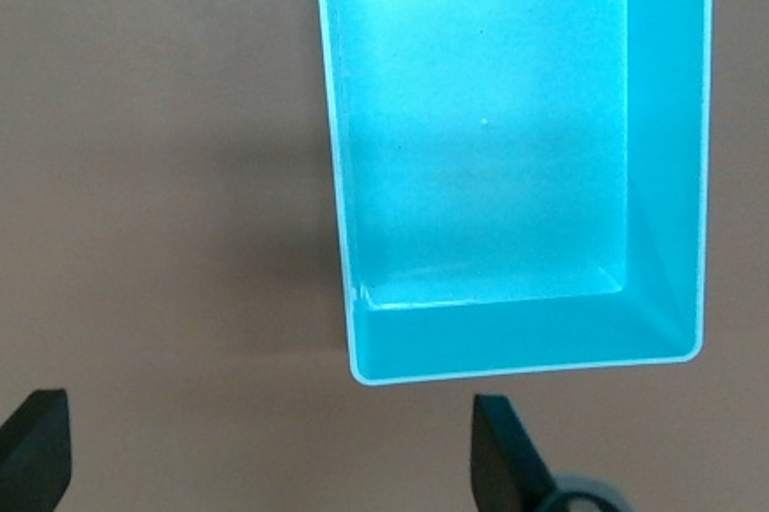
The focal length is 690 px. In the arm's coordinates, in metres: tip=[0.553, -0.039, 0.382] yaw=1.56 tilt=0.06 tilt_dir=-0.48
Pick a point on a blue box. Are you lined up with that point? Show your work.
Blue box: at (517, 32)
Where the gripper would land: (317, 157)
Offset right in the picture ≈ 0.154 m
Offset up in the picture ≈ 0.096 m
Picture right, in the arm's axes = (cos(yaw), sin(yaw)) = (cos(1.56), sin(1.56)) = (0.011, 1.000)
Picture up, in the arm's axes = (-sin(yaw), cos(yaw)) = (-1.000, 0.011)
Move = offset right * picture right + offset up * picture up = 0.154 * (0.011, 1.000) + 0.096 * (-1.000, 0.011) = (-0.094, 0.155) m
Target = tip + move = (0.553, -0.039) + (-0.094, 0.155) = (0.459, 0.116) m
Distance to move = sqrt((-0.094)^2 + 0.155^2) = 0.181 m
Lined up (within 0.02 m)? 0.181 >= 0.02, so no
